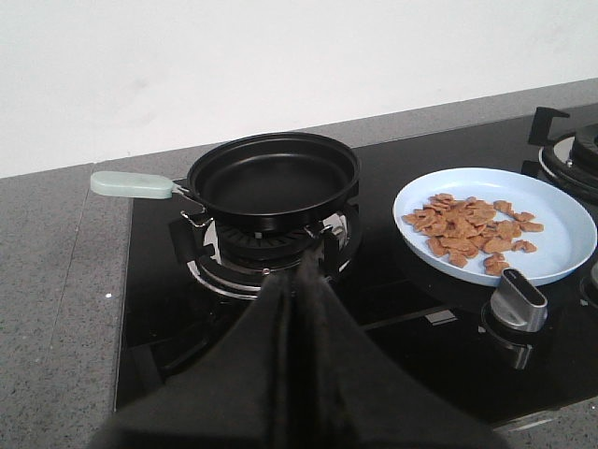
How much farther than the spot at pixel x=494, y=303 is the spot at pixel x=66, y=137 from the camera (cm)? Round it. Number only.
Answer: 27
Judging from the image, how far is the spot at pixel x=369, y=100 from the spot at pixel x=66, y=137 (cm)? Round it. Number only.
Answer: 45
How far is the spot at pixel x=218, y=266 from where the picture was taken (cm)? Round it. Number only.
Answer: 43
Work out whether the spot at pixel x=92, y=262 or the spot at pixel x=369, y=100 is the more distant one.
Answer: spot at pixel x=369, y=100
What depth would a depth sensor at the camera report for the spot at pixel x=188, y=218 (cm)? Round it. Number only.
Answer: 41
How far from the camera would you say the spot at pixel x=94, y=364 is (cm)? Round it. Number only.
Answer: 37
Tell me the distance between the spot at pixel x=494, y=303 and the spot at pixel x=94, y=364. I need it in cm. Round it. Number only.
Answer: 33
